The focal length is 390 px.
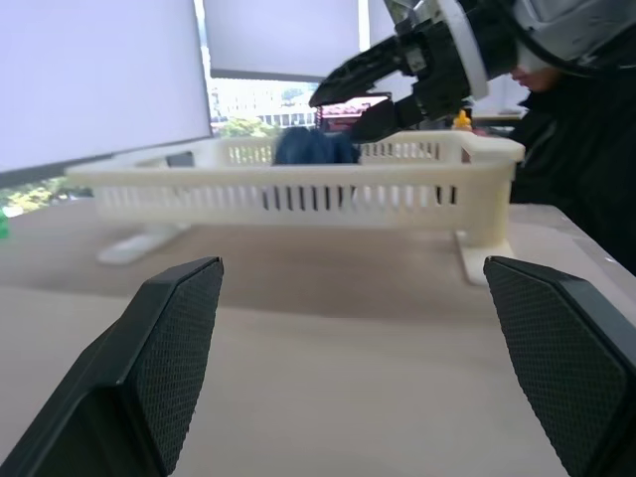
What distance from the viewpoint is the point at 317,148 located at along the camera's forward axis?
1.017ft

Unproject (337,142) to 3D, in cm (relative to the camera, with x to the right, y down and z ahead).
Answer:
(1.6, -7.6, 30.9)

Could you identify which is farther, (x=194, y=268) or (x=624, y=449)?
(x=194, y=268)

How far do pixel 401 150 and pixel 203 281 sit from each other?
15.42 inches

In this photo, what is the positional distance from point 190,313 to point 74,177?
0.278 meters

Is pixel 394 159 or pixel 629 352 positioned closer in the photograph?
pixel 629 352

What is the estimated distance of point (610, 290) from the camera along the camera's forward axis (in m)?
0.267

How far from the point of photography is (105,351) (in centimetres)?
6.2

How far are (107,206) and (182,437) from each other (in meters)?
0.281

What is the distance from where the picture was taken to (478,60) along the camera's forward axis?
0.252 meters

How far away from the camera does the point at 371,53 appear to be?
0.919 ft

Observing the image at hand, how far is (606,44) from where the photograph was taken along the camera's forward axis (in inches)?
9.56

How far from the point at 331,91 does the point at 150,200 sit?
15.9cm

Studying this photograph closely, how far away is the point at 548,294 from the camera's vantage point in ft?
0.248

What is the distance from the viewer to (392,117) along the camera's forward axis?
0.303 metres

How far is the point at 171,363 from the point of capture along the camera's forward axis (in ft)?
0.228

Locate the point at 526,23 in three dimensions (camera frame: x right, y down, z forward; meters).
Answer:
(0.132, -0.136, 0.242)

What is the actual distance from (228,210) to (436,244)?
0.639 ft

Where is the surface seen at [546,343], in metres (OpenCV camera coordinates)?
(0.045, 0.021, 0.075)

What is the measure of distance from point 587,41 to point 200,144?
1.304 ft

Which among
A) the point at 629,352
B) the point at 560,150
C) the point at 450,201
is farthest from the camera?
the point at 560,150

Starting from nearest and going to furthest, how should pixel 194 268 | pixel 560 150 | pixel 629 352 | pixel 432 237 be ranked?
pixel 629 352
pixel 194 268
pixel 432 237
pixel 560 150

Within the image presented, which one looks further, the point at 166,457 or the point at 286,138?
the point at 286,138
